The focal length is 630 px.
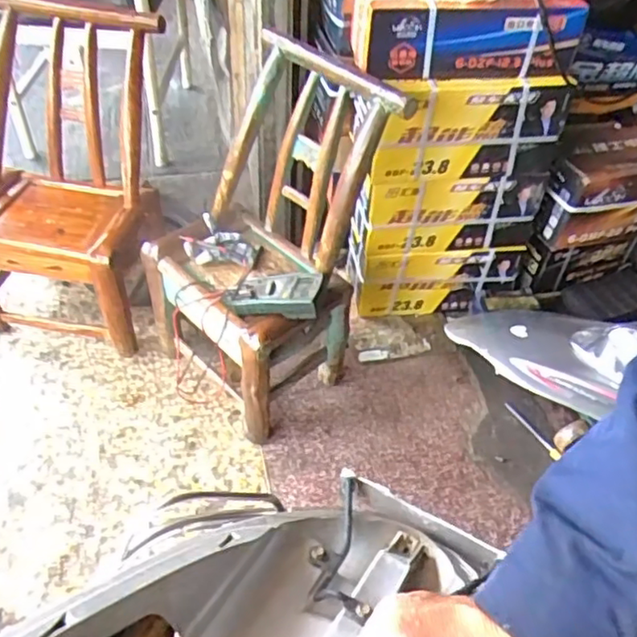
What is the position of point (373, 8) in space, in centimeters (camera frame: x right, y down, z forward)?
(10.1, -56.9, 115.3)

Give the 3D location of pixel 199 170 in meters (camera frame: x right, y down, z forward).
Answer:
(-0.399, -0.495, 2.095)

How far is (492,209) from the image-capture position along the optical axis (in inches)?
58.61

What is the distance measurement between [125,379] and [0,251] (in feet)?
1.31

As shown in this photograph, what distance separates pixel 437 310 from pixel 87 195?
3.085 ft

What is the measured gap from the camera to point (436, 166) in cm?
135.7

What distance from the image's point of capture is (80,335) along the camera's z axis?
1.58 m

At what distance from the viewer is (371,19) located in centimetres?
116.3

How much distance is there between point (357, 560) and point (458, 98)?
3.107 feet

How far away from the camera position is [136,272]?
1.73 m

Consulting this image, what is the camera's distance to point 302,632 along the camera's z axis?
59.1 cm

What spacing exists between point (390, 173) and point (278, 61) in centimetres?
32.0

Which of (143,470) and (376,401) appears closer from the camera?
(143,470)

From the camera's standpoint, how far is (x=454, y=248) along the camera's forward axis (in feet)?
5.11

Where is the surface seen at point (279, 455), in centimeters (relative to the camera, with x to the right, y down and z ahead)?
(-8.6, 30.1, 137.8)

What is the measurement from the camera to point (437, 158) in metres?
1.34

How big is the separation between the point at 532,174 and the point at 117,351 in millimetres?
1073

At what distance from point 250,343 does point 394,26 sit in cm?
64.9

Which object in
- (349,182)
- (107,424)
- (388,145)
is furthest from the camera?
(107,424)

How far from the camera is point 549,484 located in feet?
1.02

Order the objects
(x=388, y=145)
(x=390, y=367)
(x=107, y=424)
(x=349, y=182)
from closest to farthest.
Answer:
(x=349, y=182) < (x=388, y=145) < (x=107, y=424) < (x=390, y=367)

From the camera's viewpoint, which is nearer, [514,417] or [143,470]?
[143,470]

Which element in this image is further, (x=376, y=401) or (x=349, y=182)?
(x=376, y=401)
